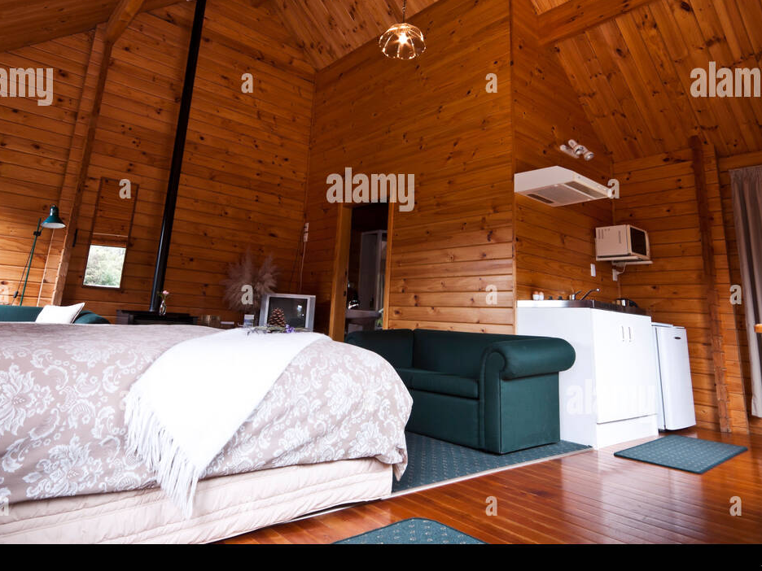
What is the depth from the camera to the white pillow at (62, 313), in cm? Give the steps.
Edges: (37, 316), (80, 312)
Actual size across the line of sight ≈ 31.3 cm
Apparent size = √((80 - 37)² + (316 - 312)²) = 43 px
Focal length ≈ 500 px
Depth = focal length × actual size / apparent size = 500 × 31.3 / 43 = 364.0 cm
